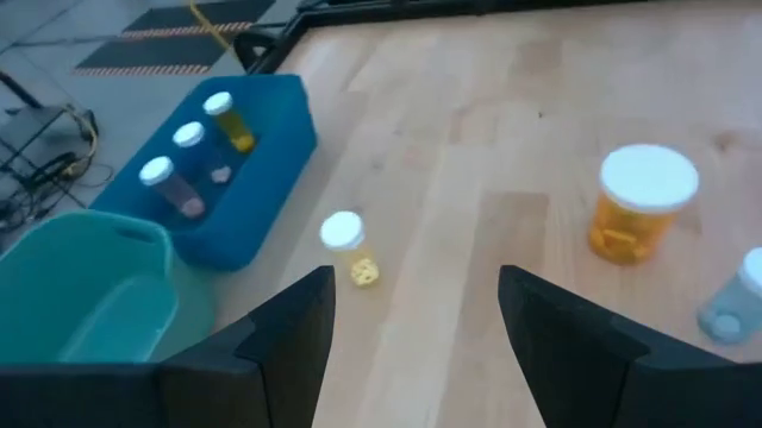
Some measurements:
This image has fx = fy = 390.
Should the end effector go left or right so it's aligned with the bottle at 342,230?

Should be left.

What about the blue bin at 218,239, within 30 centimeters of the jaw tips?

yes

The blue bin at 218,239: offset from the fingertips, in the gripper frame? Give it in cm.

Go 13.1 centimeters left, 5.5 centimeters down and 16.0 centimeters forward.

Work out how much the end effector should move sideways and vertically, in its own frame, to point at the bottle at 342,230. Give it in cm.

The in-plane displacement from the gripper axis to the bottle at 342,230 amounts to 3.6 centimeters left and 3.3 centimeters down.

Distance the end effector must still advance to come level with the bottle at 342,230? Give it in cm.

12.4 centimeters from the fingertips.

